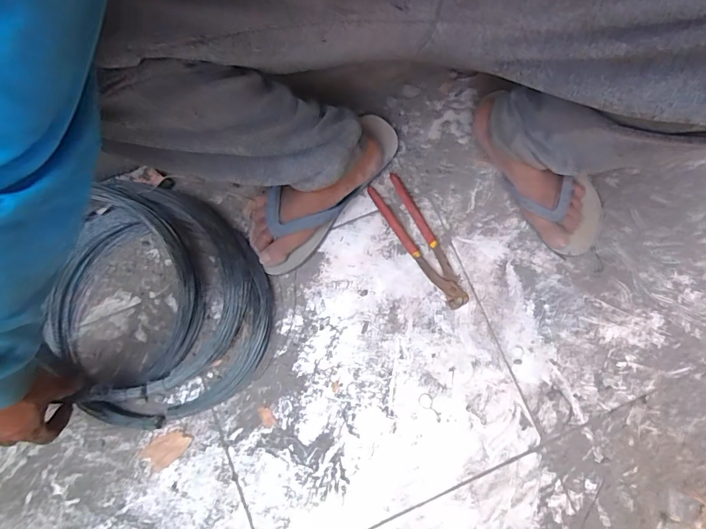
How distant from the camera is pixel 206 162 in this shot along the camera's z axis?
0.480 m

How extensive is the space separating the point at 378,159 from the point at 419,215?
101 millimetres

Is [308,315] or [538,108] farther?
[308,315]

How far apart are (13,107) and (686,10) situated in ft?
1.401

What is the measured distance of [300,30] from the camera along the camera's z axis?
351 mm

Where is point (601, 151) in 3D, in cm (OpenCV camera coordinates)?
(28.8, -13.1, 46.8)

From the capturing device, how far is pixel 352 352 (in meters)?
0.605

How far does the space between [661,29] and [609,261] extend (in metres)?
0.391

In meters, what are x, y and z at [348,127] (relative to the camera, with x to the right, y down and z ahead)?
(-0.004, -0.166, 0.525)

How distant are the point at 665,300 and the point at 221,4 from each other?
661 millimetres

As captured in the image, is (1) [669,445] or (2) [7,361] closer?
(2) [7,361]

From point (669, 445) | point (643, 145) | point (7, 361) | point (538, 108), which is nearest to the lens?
point (7, 361)

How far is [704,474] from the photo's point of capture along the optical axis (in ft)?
1.769

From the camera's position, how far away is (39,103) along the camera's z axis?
0.264 metres

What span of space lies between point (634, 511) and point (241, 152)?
2.192ft

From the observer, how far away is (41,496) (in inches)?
22.99

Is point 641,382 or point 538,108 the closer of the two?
point 538,108

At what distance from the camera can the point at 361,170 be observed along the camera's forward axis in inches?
22.95

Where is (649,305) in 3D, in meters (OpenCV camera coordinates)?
(0.438, 0.061, 0.589)

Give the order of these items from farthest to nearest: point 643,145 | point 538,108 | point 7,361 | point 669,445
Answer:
point 669,445 > point 538,108 > point 643,145 > point 7,361

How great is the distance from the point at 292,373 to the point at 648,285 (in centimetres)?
53.5

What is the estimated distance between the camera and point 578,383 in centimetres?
57.6

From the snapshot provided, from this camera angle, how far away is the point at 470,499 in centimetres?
55.7
